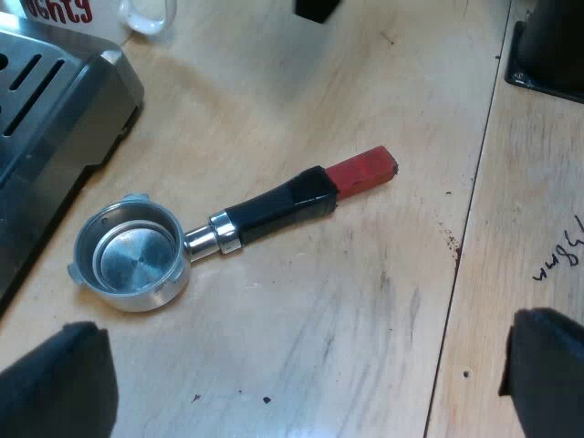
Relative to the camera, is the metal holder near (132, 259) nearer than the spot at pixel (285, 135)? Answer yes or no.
yes
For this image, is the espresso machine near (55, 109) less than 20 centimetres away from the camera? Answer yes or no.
no
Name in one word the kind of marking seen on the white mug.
Lettering
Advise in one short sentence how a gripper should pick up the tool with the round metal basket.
Grip it firmly around the handle and keep the heavy metal basket level as it lifts.
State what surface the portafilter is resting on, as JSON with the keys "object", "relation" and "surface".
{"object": "portafilter", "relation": "on", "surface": "wooden table"}
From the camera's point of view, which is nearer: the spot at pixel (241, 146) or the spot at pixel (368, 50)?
The spot at pixel (241, 146) is closer to the camera.
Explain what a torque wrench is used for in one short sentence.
It tightens a bolt or nut to a specific, measured torque.
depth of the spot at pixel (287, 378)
31.5 centimetres.
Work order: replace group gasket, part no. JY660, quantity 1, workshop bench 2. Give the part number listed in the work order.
Part no. JY660
